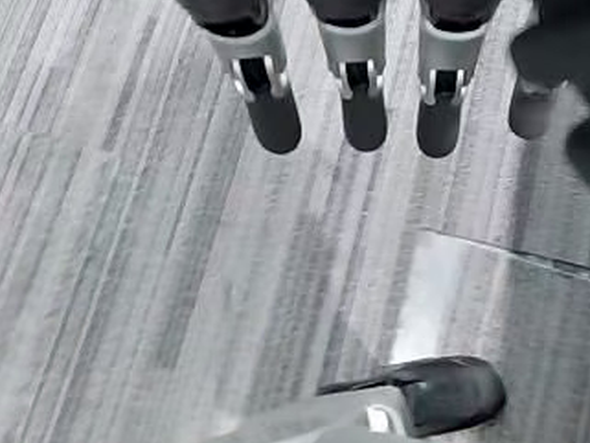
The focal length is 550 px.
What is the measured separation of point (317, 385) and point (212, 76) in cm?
32.5

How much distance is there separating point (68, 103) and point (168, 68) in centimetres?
10.1

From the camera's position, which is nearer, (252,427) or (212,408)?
(252,427)

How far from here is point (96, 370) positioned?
22.16 inches

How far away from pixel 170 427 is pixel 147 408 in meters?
0.027

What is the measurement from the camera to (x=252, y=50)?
0.438 ft

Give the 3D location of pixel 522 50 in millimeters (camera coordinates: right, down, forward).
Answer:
(30, -23, 69)

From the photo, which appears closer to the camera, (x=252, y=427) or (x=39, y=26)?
(x=252, y=427)

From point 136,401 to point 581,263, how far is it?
45.0 cm

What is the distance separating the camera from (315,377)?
1.794 ft

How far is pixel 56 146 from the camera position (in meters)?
0.585

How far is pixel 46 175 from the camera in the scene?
0.583 meters

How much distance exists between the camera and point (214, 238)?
0.567 metres

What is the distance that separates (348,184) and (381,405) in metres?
0.318

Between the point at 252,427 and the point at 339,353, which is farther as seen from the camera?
the point at 339,353

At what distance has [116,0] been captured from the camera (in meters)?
0.595

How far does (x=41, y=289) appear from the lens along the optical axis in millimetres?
574

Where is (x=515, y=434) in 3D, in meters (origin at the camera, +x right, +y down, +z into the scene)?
(0.213, 0.206, 0.527)

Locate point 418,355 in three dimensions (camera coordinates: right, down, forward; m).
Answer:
(0.121, 0.131, 0.542)

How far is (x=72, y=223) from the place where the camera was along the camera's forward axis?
1.894ft

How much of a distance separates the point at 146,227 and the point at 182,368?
0.457 feet
